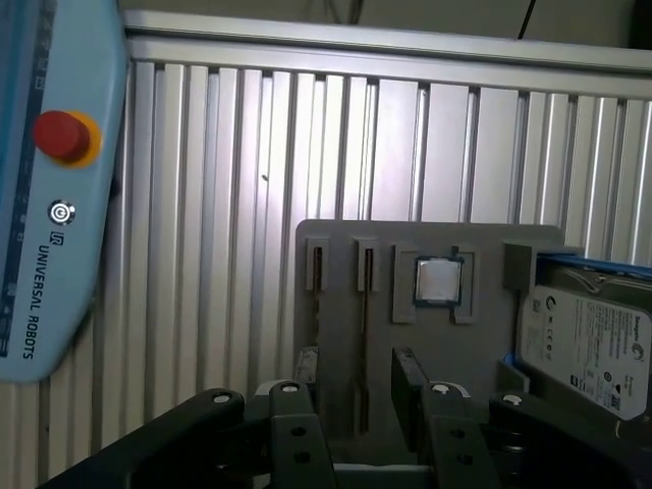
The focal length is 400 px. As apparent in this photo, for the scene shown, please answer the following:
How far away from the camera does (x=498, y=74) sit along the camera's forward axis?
305 mm

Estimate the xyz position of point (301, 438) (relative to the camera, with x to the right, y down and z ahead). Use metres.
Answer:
(-0.006, 0.042, 0.088)

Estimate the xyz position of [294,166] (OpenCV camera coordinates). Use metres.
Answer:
(-0.024, -0.062, 0.303)

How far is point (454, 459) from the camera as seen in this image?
0.264 feet

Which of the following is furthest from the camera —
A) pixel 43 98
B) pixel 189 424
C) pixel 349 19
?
pixel 349 19

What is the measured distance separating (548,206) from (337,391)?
21.9cm

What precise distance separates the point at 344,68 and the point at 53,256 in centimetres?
24.3

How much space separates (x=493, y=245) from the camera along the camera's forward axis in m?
0.30

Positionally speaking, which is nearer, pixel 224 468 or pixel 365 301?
pixel 224 468

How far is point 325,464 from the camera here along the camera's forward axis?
0.08 meters

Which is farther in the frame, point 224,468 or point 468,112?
point 468,112

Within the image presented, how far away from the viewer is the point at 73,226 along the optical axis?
0.27 meters

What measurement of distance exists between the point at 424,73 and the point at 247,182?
157 millimetres

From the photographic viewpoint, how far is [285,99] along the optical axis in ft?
0.98

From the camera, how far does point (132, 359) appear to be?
1.005ft

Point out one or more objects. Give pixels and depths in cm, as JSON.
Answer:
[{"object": "ram", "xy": [365, 336], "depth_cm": 30.2}, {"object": "ribbed metal table", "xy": [254, 152], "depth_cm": 30.1}, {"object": "light-blue teach pendant", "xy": [50, 182], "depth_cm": 26.4}, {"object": "grey holder", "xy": [479, 238], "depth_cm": 30.4}]

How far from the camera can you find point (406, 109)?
11.96 inches

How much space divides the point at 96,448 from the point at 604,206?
0.44m
